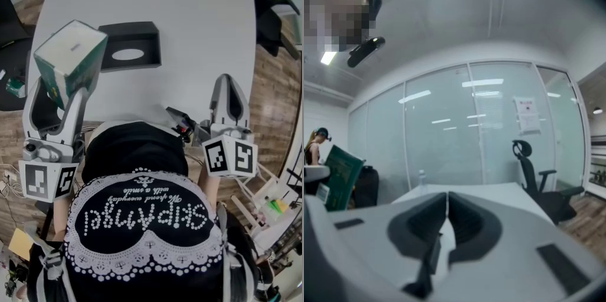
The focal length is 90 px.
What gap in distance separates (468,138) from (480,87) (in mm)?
715

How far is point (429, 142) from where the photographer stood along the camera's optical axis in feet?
4.048

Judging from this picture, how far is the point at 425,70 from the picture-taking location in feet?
3.988

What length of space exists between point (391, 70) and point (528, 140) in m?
2.760

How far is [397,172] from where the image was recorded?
1.353 meters

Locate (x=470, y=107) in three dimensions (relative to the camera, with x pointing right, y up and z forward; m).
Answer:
(0.197, 0.556, 1.125)

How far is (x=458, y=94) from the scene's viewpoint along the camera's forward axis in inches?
44.86

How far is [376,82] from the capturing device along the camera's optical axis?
1.429 m

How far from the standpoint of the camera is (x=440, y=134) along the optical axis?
1.202m

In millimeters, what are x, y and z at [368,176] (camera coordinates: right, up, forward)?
(-729, -229, 602)

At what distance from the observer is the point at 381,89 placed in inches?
54.94

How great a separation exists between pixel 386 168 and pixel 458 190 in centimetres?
135.1

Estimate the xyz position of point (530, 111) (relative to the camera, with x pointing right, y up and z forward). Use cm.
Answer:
(98.7, 50.6, 99.8)

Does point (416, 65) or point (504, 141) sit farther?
point (416, 65)

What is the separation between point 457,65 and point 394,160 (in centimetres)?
179.1

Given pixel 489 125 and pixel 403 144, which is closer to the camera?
pixel 489 125

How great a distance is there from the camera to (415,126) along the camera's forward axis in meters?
1.263

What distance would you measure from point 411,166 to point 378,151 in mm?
803

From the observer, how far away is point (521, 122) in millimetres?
1028

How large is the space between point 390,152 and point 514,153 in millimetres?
1730

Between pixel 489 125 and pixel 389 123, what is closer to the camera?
pixel 489 125
